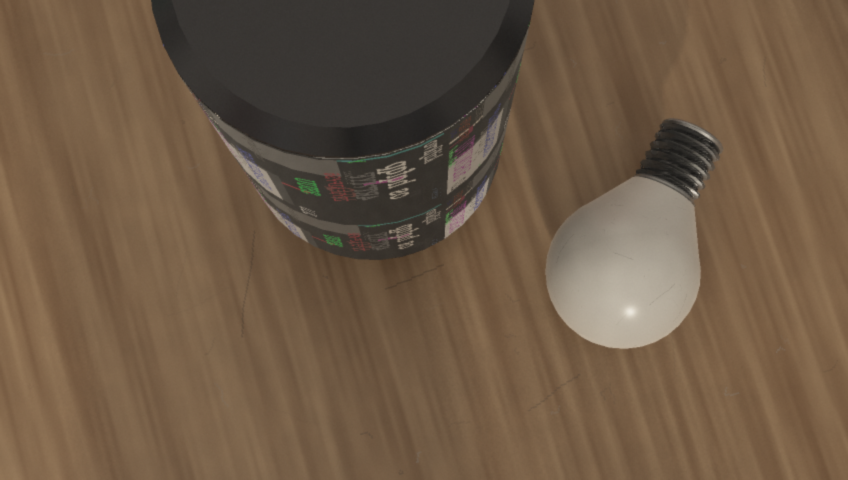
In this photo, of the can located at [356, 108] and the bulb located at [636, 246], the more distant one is the bulb.
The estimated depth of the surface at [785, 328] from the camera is 32.3 centimetres.
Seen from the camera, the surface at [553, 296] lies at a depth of 30.3 centimetres.
